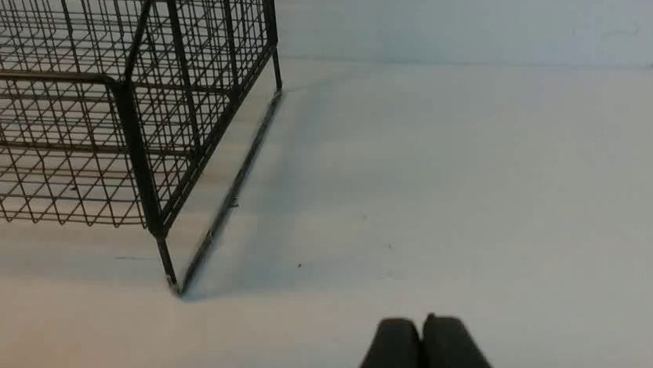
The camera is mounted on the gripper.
Question: the depth at the spot at (507, 300)? In cm, please.
Answer: approximately 35.3 cm

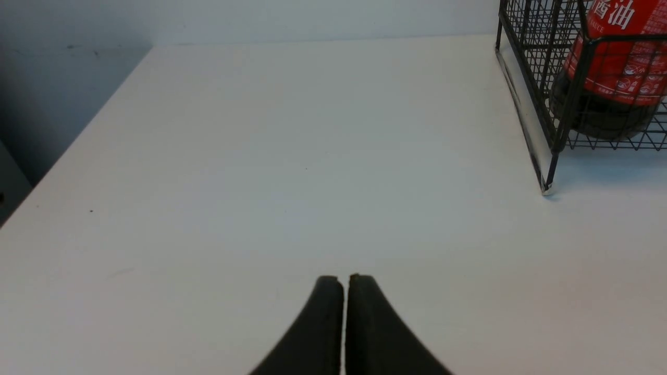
Question: the depth at the spot at (146, 238)? In cm, please.
Answer: approximately 31.6 cm

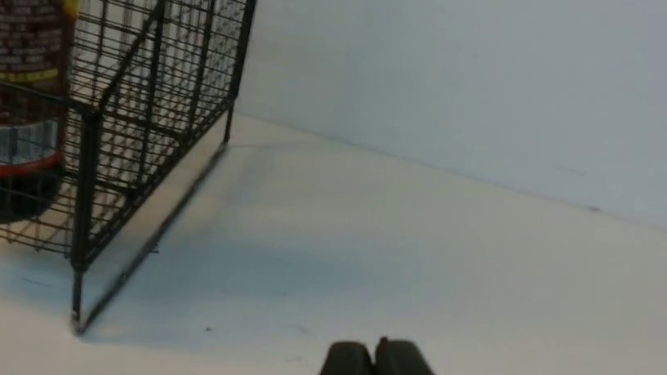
Question: the depth at the spot at (273, 91)? In cm, please.
Answer: approximately 59.8 cm

